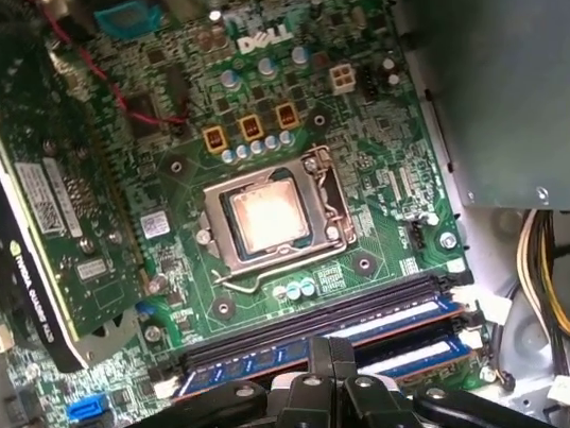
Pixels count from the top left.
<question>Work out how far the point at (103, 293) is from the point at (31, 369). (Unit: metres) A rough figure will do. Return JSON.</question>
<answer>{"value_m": 0.09}</answer>
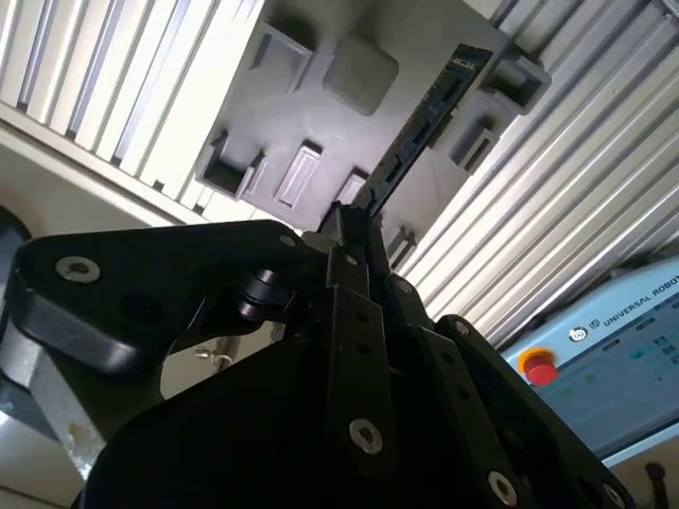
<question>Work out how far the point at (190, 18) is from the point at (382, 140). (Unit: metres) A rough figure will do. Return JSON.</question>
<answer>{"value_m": 0.17}</answer>
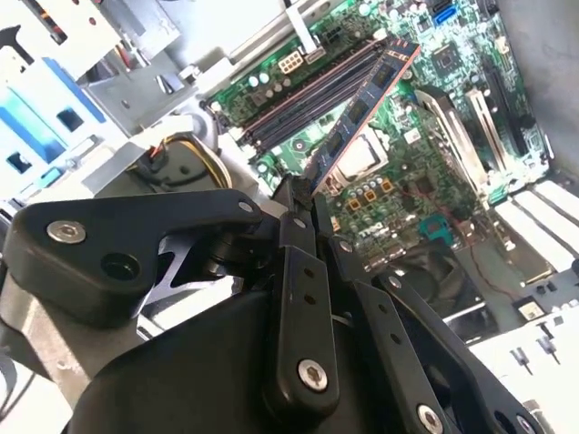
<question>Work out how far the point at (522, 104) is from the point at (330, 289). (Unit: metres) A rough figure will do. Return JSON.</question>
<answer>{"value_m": 0.32}</answer>
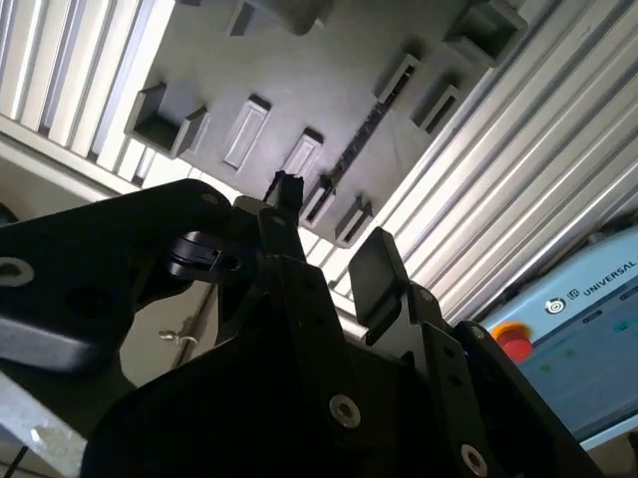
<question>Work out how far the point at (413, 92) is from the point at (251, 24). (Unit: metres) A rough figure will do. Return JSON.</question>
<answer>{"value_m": 0.12}</answer>
